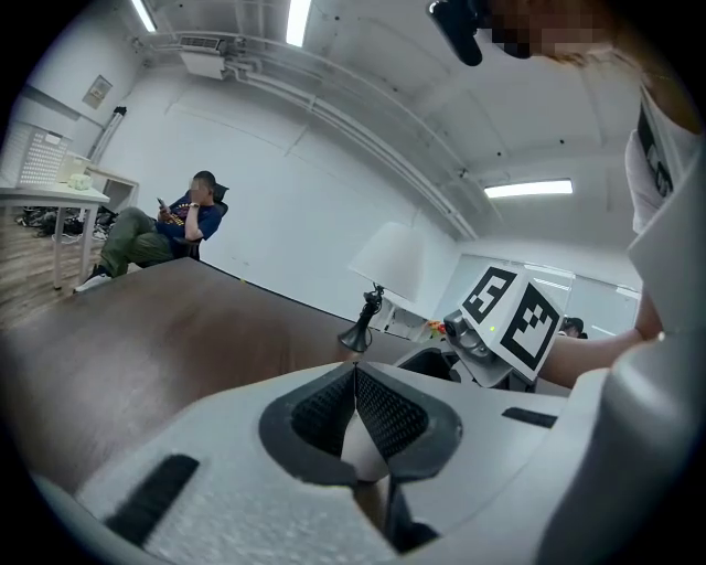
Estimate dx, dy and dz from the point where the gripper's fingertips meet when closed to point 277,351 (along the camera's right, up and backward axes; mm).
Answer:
(-150, -80, -176)

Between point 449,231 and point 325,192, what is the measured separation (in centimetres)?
274.4

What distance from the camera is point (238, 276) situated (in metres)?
2.209

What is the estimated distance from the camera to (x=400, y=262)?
0.381 metres

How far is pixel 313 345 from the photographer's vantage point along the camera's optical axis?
370mm

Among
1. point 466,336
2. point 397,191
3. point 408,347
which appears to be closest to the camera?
point 466,336

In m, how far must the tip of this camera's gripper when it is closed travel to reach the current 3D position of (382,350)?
0.473

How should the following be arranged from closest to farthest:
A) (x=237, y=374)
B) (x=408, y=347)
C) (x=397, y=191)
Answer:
1. (x=237, y=374)
2. (x=408, y=347)
3. (x=397, y=191)

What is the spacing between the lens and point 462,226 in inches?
111.79

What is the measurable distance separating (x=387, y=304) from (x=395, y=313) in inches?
10.08

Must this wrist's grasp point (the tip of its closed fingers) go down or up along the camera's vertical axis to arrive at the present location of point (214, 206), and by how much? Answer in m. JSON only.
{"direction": "up", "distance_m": 0.638}

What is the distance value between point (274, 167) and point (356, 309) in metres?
2.677

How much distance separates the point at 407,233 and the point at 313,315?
39.0 cm

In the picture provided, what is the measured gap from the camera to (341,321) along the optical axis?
24.51 inches

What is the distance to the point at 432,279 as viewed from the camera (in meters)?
3.290

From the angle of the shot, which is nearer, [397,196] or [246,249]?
[246,249]

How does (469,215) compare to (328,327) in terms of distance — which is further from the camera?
(469,215)

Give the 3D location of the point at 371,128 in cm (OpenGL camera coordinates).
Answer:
(31.5, 252.8, -215.7)

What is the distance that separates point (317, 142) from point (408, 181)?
159.1cm

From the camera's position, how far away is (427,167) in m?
2.569

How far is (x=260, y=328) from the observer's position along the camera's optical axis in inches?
12.78

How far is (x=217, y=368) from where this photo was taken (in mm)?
177

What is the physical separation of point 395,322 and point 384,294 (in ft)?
1.870

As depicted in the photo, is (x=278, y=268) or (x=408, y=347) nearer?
(x=408, y=347)

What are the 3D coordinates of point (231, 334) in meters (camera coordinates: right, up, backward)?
(-0.219, -0.097, -0.254)

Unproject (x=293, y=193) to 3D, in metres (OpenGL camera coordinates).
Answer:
(-0.854, 1.292, -2.204)

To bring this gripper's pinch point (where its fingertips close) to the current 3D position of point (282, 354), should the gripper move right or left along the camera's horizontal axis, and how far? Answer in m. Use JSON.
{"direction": "left", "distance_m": 0.138}
